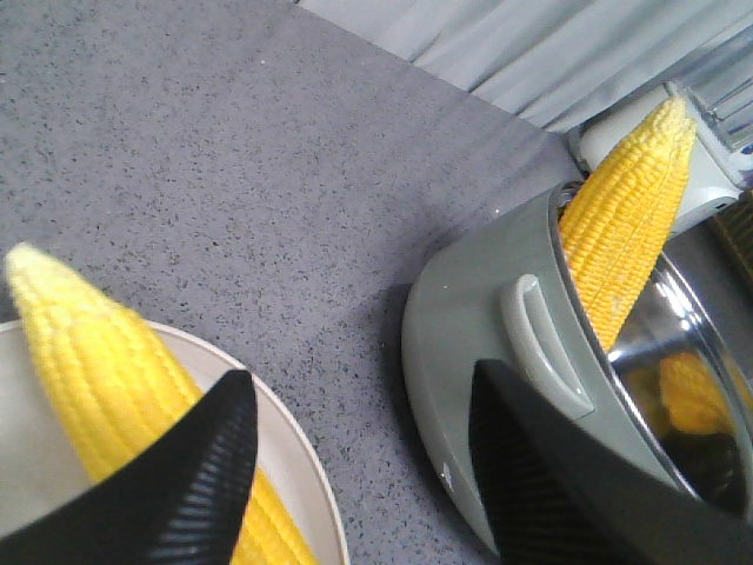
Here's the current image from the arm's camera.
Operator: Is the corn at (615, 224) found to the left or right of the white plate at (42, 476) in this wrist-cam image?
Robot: right
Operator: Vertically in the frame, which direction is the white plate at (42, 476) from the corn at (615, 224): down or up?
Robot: down
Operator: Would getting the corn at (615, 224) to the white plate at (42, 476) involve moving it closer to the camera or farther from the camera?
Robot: closer
